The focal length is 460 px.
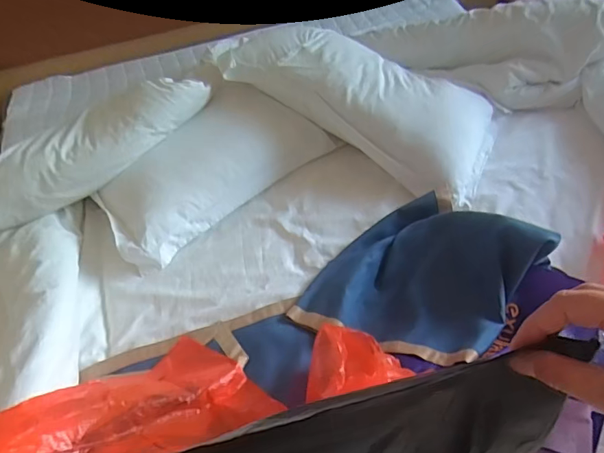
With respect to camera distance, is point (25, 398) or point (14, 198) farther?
point (14, 198)

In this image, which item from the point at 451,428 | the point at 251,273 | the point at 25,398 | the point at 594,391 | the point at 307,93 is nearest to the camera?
the point at 594,391

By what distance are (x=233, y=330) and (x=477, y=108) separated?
2.924 ft

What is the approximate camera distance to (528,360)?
0.832 ft

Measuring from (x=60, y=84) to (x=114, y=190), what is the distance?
0.985 m

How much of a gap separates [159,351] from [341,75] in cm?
78.2

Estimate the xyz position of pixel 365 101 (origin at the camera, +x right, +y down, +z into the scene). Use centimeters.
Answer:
(16.2, -31.6, 114.7)

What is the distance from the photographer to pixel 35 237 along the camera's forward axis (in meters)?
1.053

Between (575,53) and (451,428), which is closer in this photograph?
(451,428)

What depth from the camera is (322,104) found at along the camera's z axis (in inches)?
46.90

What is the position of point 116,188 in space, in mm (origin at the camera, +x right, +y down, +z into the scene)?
(-453, -93, 1147)

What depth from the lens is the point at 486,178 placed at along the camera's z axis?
3.816 ft

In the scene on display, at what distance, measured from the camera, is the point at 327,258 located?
1029 mm

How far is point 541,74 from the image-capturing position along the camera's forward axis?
1.324 meters

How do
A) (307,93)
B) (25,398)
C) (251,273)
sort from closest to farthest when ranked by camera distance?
(25,398)
(251,273)
(307,93)

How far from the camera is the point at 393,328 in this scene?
865mm

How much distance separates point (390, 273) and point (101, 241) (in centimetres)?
70.7

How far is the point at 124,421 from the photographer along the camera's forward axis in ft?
2.362

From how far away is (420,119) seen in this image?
1.135 metres

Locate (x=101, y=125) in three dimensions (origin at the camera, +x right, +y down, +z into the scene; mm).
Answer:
(-483, -244, 1137)

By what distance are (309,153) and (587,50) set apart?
2.876ft

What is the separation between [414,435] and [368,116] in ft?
3.173

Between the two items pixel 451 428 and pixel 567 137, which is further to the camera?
pixel 567 137
